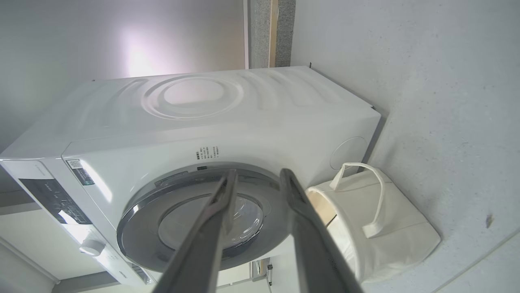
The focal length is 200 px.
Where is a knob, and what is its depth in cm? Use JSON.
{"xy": [91, 247], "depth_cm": 54.5}
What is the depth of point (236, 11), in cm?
112.8
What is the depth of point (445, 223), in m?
0.400
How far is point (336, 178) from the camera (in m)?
0.474
